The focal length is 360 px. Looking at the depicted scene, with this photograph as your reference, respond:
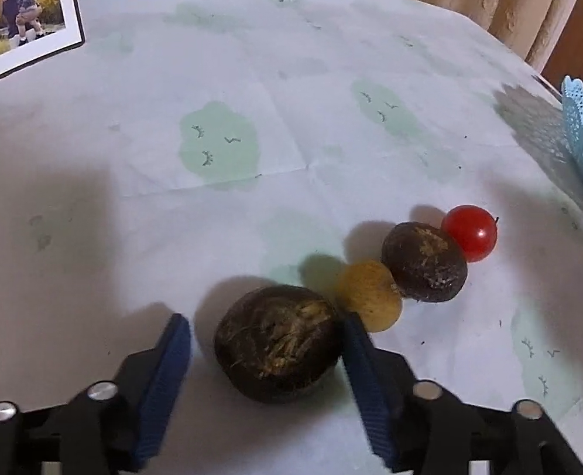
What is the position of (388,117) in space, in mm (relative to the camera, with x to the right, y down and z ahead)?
(67, -81, 230)

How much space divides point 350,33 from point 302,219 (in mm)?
246

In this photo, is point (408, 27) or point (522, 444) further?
point (408, 27)

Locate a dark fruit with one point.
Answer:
(278, 350)

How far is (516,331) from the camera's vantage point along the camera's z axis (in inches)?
5.86

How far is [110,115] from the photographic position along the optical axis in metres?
0.186

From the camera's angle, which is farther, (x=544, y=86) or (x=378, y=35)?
(x=544, y=86)

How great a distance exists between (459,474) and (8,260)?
17.4 cm

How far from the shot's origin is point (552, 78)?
4.020ft

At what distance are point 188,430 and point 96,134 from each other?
0.523 ft

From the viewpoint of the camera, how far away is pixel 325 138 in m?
0.202

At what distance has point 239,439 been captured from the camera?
4.18 inches

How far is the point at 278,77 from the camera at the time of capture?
0.767ft

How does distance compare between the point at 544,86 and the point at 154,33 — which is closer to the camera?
the point at 154,33

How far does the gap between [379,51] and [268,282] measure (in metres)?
0.258

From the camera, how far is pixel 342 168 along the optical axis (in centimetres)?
19.0

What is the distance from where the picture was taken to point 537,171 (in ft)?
0.778

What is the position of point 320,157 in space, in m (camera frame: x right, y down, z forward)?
(0.016, -0.043, 0.192)
